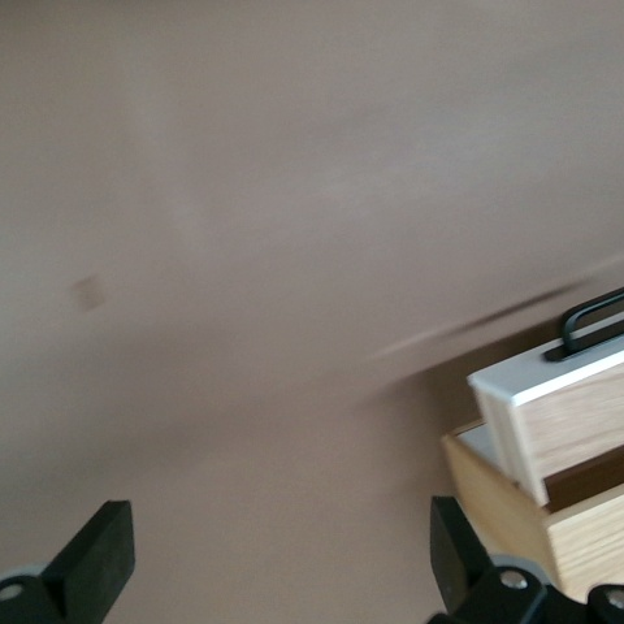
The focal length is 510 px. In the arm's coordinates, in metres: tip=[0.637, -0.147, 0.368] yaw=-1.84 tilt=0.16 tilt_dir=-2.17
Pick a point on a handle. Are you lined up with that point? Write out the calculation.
Handle: pixel (614, 298)
Spot straight below the gripper: (252, 329)
Offset right in the image ≈ 0.299 m
Offset up in the image ≈ 0.037 m
Image right, in the arm's axes = (cos(yaw), sin(yaw)) = (cos(-1.84), sin(-1.84)) = (-0.266, -0.964)
Image up, in the arm's axes = (-sin(yaw), cos(yaw)) = (0.964, -0.266)
Move = offset right × image right + offset up × image up = 0.299 × (-0.266, -0.964) + 0.037 × (0.964, -0.266) = (-0.044, -0.298) m
Target = tip + move = (0.637, -0.147) + (-0.044, -0.298) = (0.593, -0.445) m
Length of the move = √((-0.044)² + (-0.298)²) = 0.301 m
Lined up (within 0.02 m)? 0.301 ≥ 0.02, so no
